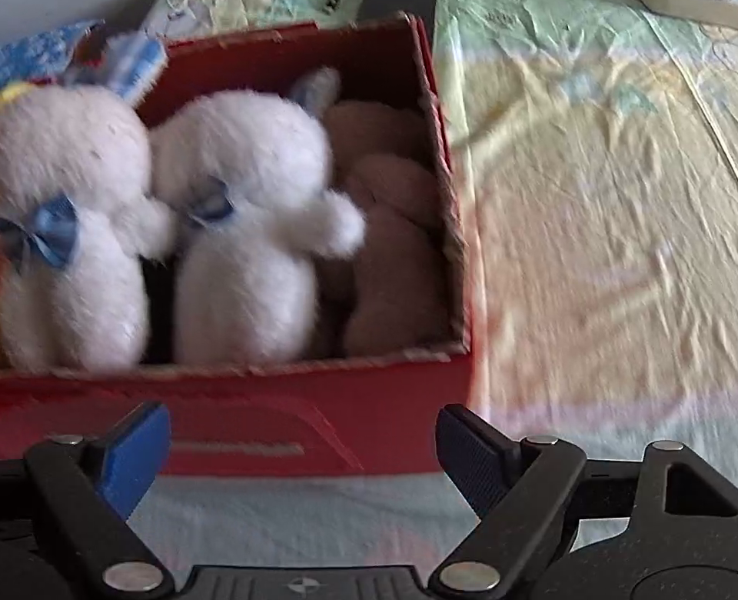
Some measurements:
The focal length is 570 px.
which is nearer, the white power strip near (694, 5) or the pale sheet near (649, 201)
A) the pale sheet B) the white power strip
A)
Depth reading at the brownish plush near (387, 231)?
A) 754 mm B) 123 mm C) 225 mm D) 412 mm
C)
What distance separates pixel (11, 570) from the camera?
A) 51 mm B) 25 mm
A)
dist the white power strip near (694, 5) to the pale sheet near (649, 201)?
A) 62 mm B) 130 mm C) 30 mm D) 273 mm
D)
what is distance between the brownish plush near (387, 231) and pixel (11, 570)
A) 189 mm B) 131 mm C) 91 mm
A)
